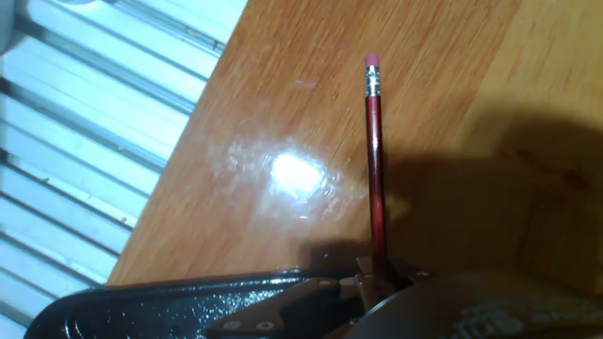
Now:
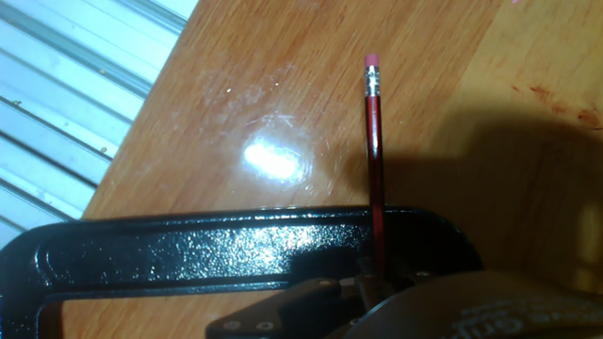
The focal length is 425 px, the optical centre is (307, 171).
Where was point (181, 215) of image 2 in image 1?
[195, 280]
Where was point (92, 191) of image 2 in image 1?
[115, 260]
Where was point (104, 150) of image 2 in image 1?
[124, 219]
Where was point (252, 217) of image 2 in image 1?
[261, 282]
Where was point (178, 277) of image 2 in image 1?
[194, 338]
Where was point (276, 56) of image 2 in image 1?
[277, 131]
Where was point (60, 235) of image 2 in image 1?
[87, 303]
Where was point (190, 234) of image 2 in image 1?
[204, 299]
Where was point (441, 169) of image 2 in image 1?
[435, 230]
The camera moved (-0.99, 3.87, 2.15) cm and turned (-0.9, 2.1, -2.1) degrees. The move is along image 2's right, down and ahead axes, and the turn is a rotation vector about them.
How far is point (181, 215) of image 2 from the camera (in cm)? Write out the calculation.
In image 1: (195, 280)
Lens distortion: small
Without the rotation = (195, 280) rotated by (0.9, -2.1, 2.1) degrees = (175, 270)
Parallax in y = 270 − 215 = 55 px
Pixels from centre = 270 − 171 = 99 px
Depth = (focal length × move down − pixels from centre × move ahead) / parallax = (425 × 3.87 − 99 × 2.15) / 55 = (1644.75 − 212.85) / 55 = 1431.9 / 55 = 26.0 cm
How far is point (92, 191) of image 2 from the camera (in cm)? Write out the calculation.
In image 1: (115, 260)
Lens distortion: small
Without the rotation = (115, 260) rotated by (0.9, -2.1, 2.1) degrees = (93, 247)
Parallax in y = 247 − 191 = 56 px
Pixels from centre = 247 − 171 = 76 px
Depth = (focal length × move down − pixels from centre × move ahead) / parallax = (425 × 3.87 − 76 × 2.15) / 56 = (1644.75 − 163.4) / 56 = 1481.35 / 56 = 26.5 cm
